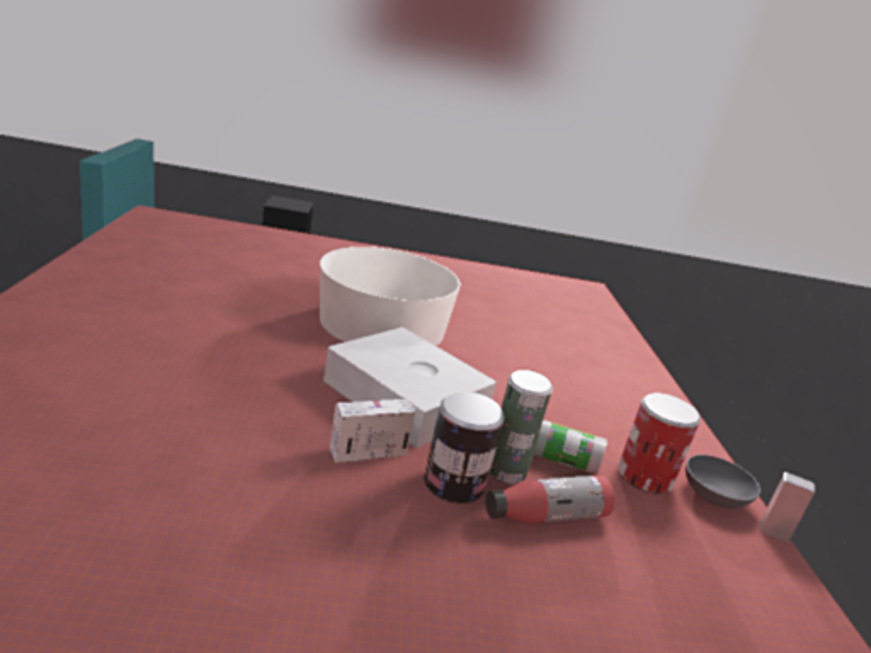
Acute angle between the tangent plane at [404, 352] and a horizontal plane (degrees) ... 0°
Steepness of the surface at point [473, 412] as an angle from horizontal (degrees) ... 0°
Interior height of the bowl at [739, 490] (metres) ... 0.03 m
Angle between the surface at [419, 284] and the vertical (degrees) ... 6°
